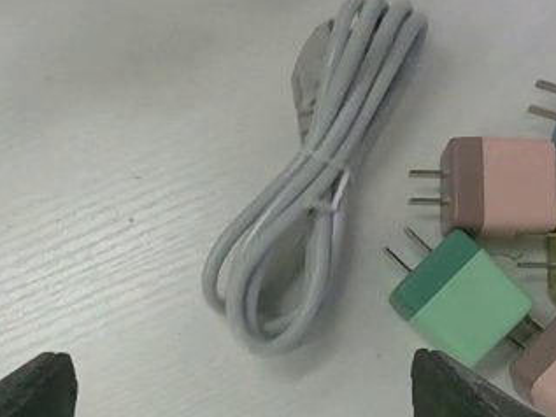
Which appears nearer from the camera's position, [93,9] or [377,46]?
[377,46]

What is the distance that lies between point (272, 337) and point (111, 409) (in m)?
0.081

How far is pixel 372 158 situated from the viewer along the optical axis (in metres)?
0.359

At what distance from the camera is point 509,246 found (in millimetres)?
342

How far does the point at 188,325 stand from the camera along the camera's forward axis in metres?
0.338

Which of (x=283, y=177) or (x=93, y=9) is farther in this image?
(x=93, y=9)

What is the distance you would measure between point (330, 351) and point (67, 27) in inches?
8.17

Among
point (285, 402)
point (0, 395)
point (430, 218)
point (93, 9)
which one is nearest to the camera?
point (0, 395)

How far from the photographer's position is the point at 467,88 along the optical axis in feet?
1.206

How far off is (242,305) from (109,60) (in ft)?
0.483

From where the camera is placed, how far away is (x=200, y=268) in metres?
0.345

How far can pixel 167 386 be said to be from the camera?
12.99 inches

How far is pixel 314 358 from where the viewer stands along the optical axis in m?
0.332

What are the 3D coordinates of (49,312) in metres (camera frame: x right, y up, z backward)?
(-0.105, -0.048, -0.342)

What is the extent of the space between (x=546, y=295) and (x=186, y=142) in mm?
178

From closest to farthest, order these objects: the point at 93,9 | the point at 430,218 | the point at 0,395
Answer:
the point at 0,395 < the point at 430,218 < the point at 93,9

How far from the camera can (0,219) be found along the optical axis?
14.03 inches

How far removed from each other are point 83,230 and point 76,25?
0.352 ft

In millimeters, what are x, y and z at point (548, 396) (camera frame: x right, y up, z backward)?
(105, -74, -295)

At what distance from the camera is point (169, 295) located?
1.123 ft

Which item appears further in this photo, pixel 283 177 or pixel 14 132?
pixel 14 132

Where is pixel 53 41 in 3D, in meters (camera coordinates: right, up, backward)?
(-0.113, 0.083, -0.384)
